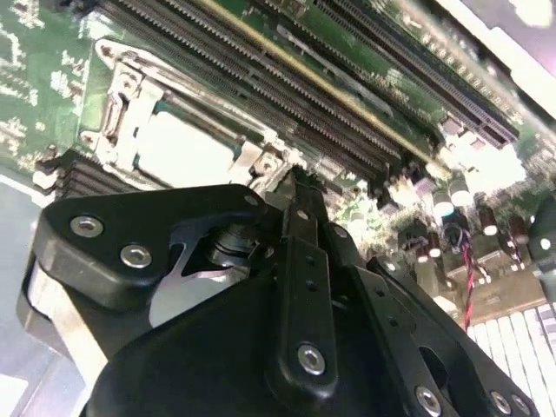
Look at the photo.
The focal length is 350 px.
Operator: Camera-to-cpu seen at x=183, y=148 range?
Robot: 161 mm
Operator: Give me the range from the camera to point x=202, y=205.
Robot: 96 mm
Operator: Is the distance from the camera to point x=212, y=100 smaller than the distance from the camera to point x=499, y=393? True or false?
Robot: false
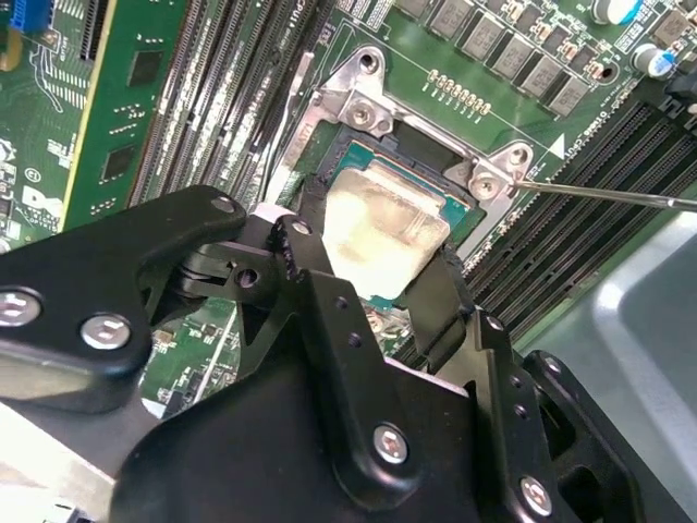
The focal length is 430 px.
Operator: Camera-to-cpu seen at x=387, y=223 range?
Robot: 141 mm
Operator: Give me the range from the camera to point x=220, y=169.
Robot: 142 mm
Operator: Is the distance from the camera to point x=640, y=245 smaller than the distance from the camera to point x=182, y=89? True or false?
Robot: false
